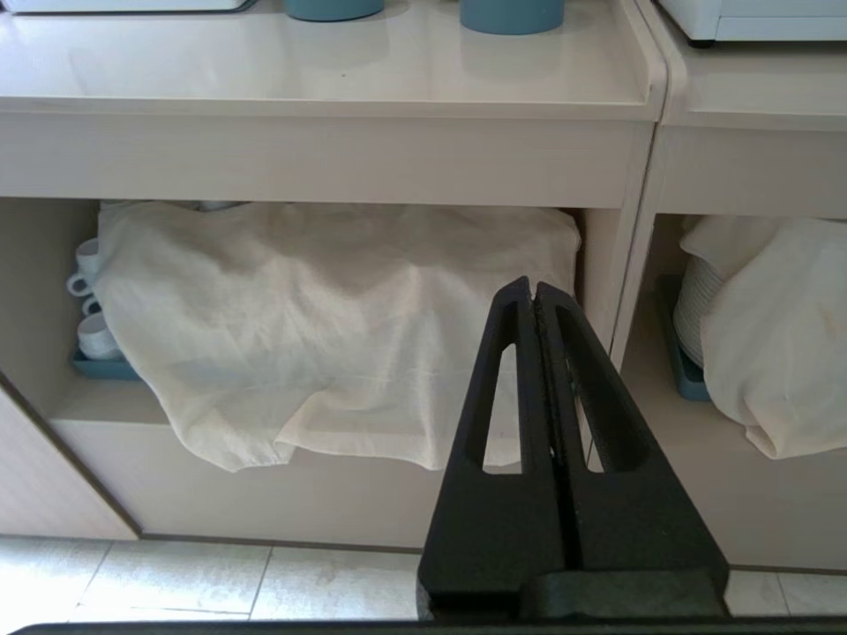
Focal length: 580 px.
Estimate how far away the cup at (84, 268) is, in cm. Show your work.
Real size ≈ 9.6 cm
Endpoints: (76, 296), (94, 239)
Size in pixels = √((94 - 76)² + (296 - 239)²) = 60 px
Depth = focal length · real size / size in pixels = 580 · 9.6 / 60 = 92.8 cm
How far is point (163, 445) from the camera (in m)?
0.89
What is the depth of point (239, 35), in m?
0.62
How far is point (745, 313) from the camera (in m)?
0.75
